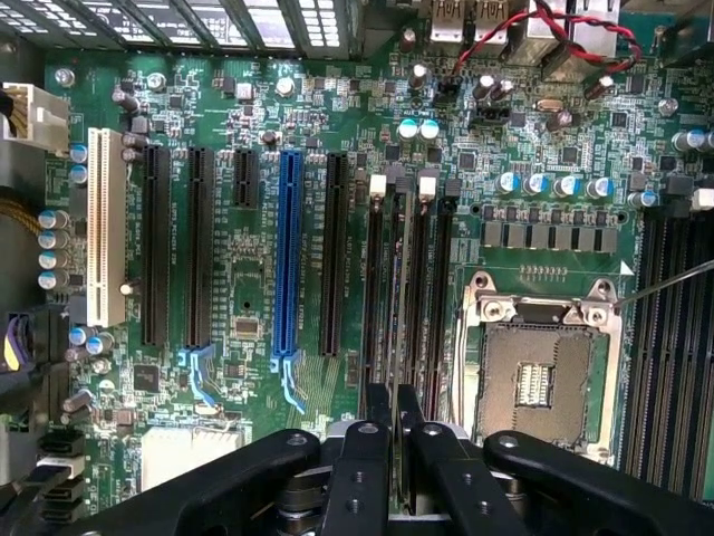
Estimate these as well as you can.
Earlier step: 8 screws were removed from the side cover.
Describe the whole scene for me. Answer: A green computer motherboard fills most of the view, with long expansion slots on the left and a processor socket in a metal frame on the right. Black gripper fingers reach in from the bottom edge. A twisted red and black wire runs across the top right.
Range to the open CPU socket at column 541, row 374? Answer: 20.3 cm
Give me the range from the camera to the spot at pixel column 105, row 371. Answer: 20.7 cm
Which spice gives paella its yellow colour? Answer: Saffron
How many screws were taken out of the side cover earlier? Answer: 8 screws were removed from the side cover.
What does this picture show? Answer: It shows a black robotic gripper above a computer motherboard with many slots and small components.
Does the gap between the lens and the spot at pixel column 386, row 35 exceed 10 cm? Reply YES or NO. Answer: YES
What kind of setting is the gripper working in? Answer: It is working over a green circuit board that looks like the inside of a computer.
